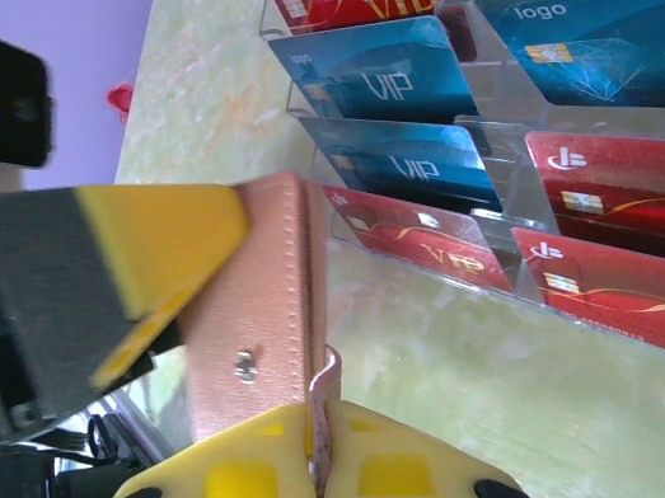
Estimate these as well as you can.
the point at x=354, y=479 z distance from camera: 6.7 centimetres
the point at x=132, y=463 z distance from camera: 41.6 centimetres
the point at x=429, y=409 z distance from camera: 22.9 centimetres
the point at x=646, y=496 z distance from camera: 16.7 centimetres
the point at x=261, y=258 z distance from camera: 12.8 centimetres
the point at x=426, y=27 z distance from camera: 14.0 centimetres
